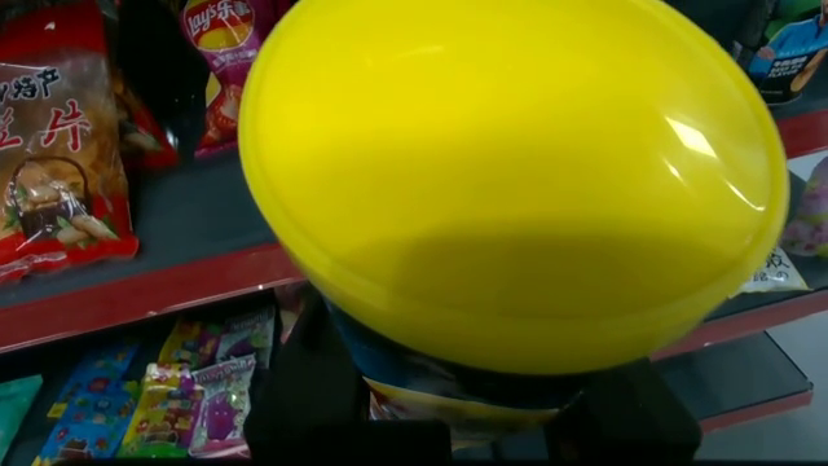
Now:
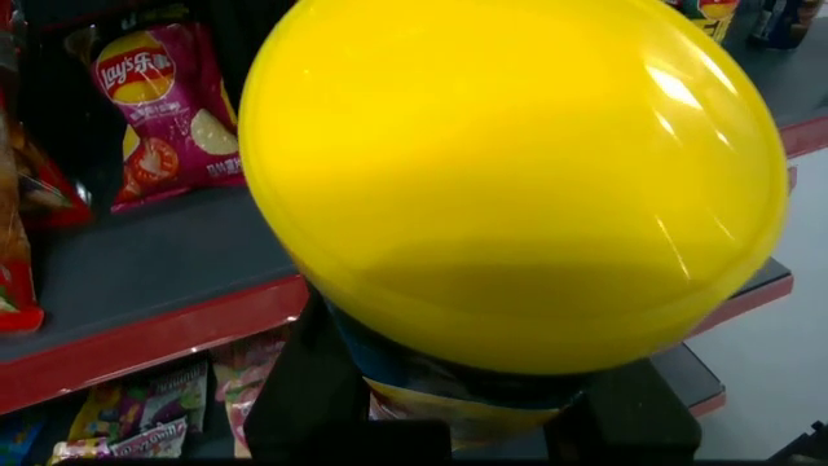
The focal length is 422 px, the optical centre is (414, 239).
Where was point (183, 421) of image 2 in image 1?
[252, 357]
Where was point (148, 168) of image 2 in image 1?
[227, 114]
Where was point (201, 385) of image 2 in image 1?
[268, 327]
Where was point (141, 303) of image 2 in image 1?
[219, 239]
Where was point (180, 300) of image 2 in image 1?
[254, 239]
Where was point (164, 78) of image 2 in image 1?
[244, 25]
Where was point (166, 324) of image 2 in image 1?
[240, 259]
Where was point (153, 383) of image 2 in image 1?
[228, 321]
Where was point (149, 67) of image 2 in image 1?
[230, 14]
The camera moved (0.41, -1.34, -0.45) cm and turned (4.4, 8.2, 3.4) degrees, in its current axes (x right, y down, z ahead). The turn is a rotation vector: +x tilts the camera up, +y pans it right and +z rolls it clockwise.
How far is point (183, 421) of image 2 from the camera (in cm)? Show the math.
Same point in image 1: (252, 357)
Lens distortion: small
With the camera's turn undone = (252, 357) rotated by (-4.4, -8.2, -3.4) degrees = (182, 415)
Disparity in y = 415 - 421 = -6 px, too small to triangulate
Estimated depth ~ 65.6 cm
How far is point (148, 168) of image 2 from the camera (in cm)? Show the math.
Same point in image 1: (227, 114)
Lens distortion: small
With the camera's turn undone = (227, 114) rotated by (-4.4, -8.2, -3.4) degrees = (147, 154)
Disparity in y = 154 - 168 = -14 px
Pixels from centre = 154 - 239 = -85 px
Depth = (focal length * move down - pixels from centre * move ahead) / disparity = (422 * (-1.34) - (-85) * (-0.45)) / (-14) = (-565.48 - 38.25) / (-14) = -603.73 / (-14) = 43.1 cm
